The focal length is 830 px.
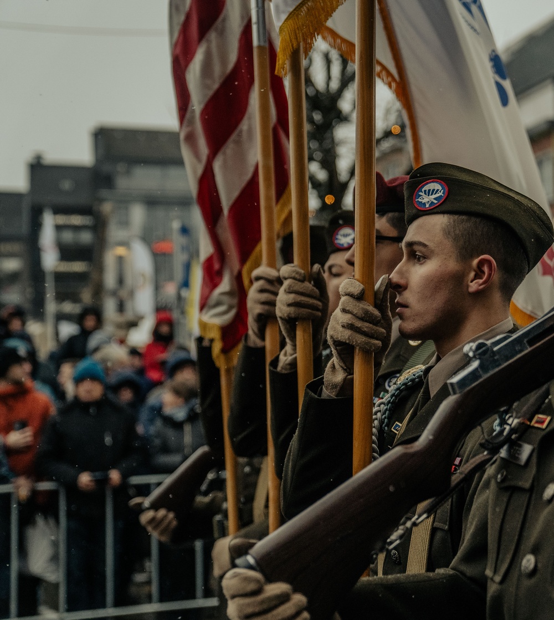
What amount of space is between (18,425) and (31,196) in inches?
2446

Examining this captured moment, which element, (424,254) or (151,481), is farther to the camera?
(151,481)

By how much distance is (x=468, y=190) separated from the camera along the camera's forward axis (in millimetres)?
2250

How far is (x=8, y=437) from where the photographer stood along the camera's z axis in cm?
589

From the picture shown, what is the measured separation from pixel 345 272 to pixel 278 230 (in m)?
0.37

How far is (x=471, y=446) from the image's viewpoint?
2.06 metres

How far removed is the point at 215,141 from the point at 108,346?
4.99 meters

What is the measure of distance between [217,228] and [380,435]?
159cm

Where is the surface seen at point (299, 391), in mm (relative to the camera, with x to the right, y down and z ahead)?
(74, 269, 2715)

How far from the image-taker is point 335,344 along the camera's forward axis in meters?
2.25

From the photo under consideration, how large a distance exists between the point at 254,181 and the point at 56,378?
5.26 metres

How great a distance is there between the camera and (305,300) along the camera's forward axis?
2691 mm

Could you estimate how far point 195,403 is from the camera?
21.2 ft

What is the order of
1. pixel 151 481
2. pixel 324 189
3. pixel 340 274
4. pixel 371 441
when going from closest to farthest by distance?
pixel 371 441
pixel 340 274
pixel 151 481
pixel 324 189

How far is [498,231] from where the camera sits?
2246mm

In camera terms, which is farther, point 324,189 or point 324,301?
point 324,189

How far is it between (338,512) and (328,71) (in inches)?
398

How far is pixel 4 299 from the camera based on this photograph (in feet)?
177

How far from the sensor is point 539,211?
232cm

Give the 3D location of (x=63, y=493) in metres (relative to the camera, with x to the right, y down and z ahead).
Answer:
(-1.50, 1.30, 5.82)

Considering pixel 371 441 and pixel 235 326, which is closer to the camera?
pixel 371 441

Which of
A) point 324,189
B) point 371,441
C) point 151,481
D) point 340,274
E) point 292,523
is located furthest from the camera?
point 324,189

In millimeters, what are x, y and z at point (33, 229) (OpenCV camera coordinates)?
(-18582, -6109, 62969)
